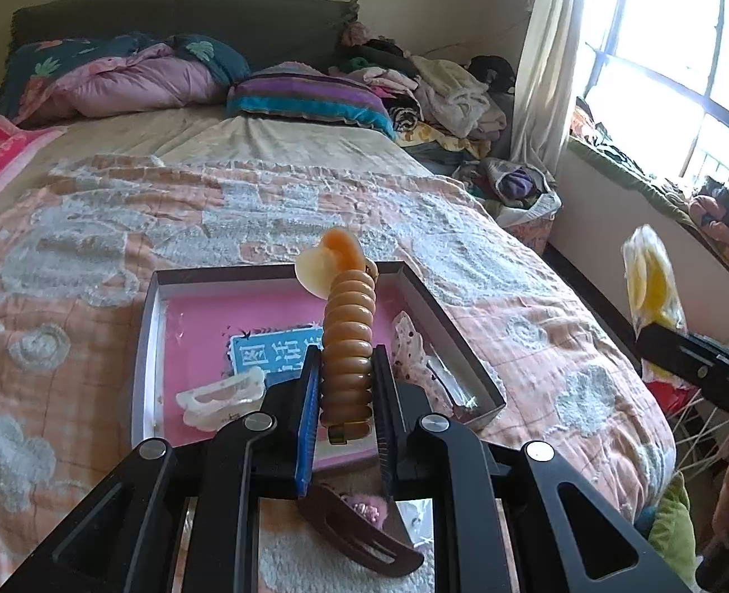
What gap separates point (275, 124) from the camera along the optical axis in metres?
0.988

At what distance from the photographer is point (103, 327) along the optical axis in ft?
0.894

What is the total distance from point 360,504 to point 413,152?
5.392 feet

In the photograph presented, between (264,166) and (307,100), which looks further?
(307,100)

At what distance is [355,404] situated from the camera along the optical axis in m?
0.109

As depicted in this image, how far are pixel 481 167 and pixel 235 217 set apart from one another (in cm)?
146.0

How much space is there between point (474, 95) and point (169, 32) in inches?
66.76

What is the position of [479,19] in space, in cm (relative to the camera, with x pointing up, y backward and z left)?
(187.1, -170.2, -83.3)

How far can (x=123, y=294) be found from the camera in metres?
0.315

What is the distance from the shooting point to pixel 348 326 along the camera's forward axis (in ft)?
0.399

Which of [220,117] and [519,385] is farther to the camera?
[220,117]

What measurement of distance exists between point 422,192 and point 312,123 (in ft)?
1.871

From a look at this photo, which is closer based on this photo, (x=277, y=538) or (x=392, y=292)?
(x=277, y=538)

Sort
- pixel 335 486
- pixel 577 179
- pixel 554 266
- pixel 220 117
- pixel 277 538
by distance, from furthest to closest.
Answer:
pixel 554 266
pixel 577 179
pixel 220 117
pixel 335 486
pixel 277 538

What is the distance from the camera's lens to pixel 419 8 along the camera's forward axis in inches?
65.00

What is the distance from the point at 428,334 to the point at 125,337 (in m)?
0.324

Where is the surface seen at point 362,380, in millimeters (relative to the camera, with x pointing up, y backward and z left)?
(-28, -112, 0)

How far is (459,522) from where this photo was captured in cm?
5.1

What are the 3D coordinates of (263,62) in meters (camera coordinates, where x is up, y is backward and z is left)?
(1.260, -1.494, 0.537)

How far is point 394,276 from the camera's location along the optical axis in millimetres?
436

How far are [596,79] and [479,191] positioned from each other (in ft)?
4.814

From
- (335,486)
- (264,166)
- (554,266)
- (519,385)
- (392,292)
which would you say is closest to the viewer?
(335,486)

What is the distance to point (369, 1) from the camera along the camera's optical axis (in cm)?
156.2
